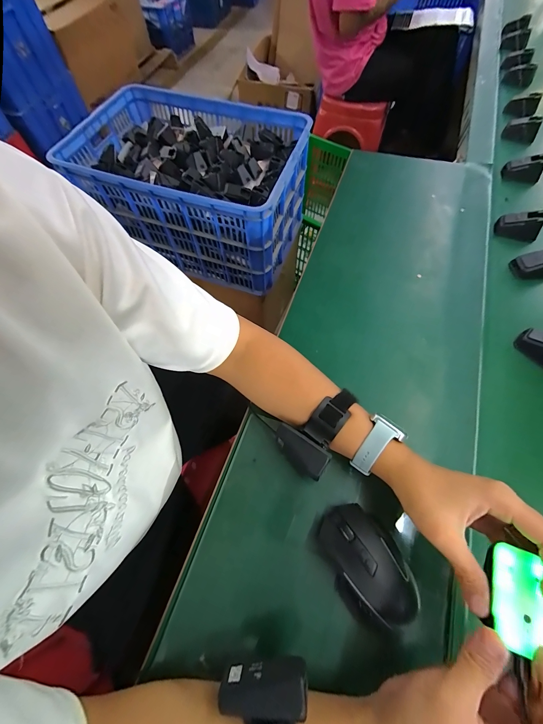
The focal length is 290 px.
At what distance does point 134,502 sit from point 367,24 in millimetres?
1700

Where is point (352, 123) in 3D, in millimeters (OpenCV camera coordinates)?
(371, -1096, 1311)

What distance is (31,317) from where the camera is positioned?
7.86 inches

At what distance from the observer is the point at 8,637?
0.694ft

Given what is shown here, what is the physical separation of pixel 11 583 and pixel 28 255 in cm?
23.9

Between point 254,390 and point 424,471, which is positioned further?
point 254,390

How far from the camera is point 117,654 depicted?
39.0 cm

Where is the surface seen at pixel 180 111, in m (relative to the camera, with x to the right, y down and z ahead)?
(-0.281, -0.775, 0.883)

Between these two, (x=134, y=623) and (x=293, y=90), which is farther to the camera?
(x=293, y=90)

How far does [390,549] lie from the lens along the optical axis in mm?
290

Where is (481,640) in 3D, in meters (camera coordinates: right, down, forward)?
(0.156, 0.207, 0.212)

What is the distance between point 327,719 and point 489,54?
157.7 cm

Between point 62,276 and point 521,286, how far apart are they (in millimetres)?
649

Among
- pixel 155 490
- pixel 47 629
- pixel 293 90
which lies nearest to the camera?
pixel 47 629

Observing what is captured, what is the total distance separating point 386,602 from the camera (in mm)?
269

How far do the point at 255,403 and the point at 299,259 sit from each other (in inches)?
39.90

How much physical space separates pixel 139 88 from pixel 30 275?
1.088 meters

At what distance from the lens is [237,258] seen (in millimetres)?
800

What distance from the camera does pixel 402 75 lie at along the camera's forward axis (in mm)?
1248

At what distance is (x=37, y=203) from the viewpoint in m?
0.187

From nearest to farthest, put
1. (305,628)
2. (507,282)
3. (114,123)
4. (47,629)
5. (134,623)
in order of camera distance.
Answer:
(47,629) < (305,628) < (134,623) < (507,282) < (114,123)

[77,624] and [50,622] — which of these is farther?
[77,624]

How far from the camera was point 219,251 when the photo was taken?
80.6cm
